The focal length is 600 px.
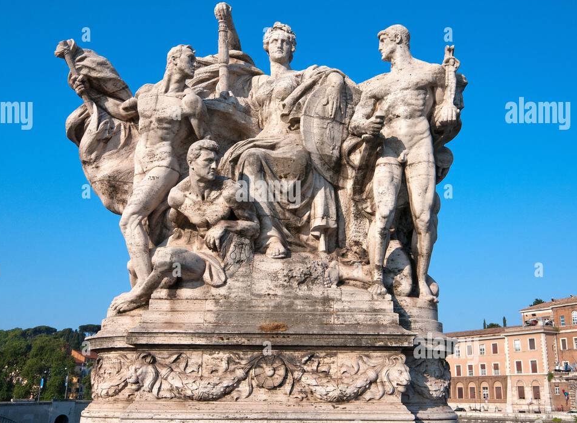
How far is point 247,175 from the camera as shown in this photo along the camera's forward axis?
891 centimetres

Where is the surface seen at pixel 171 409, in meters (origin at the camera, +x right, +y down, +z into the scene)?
(-1.42, 2.39, 7.20)

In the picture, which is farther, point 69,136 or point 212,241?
point 69,136

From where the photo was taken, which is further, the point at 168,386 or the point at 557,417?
the point at 557,417

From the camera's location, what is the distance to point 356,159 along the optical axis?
922 cm

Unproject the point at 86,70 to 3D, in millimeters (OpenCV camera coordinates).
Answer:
(-3408, -2378, 10072)

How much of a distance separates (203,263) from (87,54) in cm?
456

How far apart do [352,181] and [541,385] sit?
5459 cm

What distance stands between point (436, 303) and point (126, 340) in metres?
4.44

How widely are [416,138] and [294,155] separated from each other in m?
1.90

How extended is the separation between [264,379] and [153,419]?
141cm

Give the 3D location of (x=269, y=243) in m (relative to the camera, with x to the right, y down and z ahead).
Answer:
(-0.27, 0.46, 8.61)

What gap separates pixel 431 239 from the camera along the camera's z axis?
364 inches

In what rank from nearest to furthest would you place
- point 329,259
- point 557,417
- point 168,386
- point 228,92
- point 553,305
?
point 168,386, point 329,259, point 228,92, point 557,417, point 553,305

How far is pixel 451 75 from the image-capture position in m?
9.34

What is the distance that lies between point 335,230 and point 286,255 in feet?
3.39

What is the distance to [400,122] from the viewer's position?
30.6ft

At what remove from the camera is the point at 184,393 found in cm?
731

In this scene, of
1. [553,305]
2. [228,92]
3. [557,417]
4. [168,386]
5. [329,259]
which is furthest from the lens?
[553,305]

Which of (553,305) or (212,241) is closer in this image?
(212,241)

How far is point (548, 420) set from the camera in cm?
3745

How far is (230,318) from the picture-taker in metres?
7.75

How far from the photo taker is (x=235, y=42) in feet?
38.0
